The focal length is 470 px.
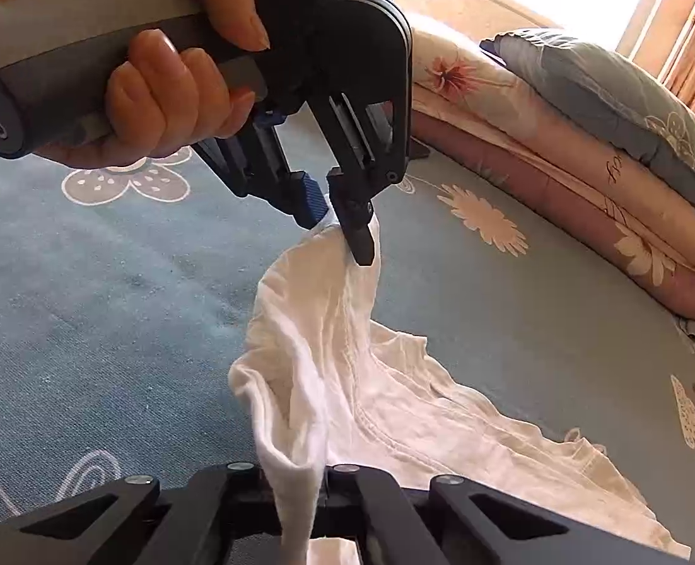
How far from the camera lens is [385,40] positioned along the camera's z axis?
0.150m

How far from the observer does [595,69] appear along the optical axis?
23.99 inches

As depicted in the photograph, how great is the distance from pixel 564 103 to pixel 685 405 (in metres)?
0.489

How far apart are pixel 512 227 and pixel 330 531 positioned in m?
0.642

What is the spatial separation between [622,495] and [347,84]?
37.9 cm

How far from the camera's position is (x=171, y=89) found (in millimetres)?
110

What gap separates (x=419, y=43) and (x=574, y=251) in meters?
0.434

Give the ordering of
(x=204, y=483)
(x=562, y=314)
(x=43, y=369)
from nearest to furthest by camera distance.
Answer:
(x=204, y=483) < (x=43, y=369) < (x=562, y=314)

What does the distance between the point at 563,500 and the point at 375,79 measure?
309 millimetres

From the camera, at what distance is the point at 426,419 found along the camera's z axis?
0.312 meters

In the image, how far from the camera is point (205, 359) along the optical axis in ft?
0.921

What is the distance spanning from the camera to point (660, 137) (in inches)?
25.19

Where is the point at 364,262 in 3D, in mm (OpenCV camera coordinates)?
(8, -10, 236)

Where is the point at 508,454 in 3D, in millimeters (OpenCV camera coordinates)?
(122, 123, 317)

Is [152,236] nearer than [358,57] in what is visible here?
No

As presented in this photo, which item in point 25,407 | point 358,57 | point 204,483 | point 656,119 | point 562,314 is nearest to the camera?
point 204,483

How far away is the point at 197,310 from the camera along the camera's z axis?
30.9 cm

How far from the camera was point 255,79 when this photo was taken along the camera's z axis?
160 mm

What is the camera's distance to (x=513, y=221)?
2.264 feet

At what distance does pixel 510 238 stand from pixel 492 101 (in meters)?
0.262

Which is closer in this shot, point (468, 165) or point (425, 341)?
point (425, 341)

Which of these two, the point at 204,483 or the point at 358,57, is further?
the point at 358,57

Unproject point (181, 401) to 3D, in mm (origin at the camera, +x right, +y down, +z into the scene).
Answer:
(-95, 68, 252)
